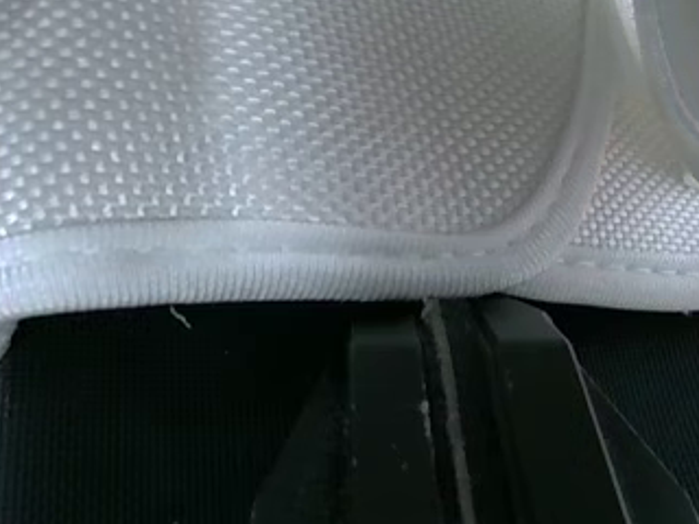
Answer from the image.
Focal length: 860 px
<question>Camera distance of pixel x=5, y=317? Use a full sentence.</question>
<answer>Seen from the camera, pixel x=5, y=317 lies at a depth of 76 millimetres.</answer>
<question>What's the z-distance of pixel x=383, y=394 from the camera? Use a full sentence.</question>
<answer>The distance from the camera to pixel x=383, y=394 is 71 millimetres.</answer>
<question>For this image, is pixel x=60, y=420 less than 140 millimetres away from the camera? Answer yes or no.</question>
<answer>yes</answer>
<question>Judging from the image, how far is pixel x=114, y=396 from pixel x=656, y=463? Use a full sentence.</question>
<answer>The segment joining pixel x=114, y=396 and pixel x=656, y=463 has a length of 50 millimetres.</answer>
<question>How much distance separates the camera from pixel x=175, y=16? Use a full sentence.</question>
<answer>The distance from the camera to pixel x=175, y=16 is 80 millimetres.</answer>
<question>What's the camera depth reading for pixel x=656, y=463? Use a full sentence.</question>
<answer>Measured from the camera, pixel x=656, y=463 is 65 millimetres away.</answer>
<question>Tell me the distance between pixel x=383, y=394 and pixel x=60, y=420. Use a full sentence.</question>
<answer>The distance separating pixel x=383, y=394 and pixel x=60, y=420 is roughly 33 millimetres.</answer>
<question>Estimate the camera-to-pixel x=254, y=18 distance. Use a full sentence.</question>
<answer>Along the camera's viewing axis, pixel x=254, y=18 is 83 millimetres out.</answer>
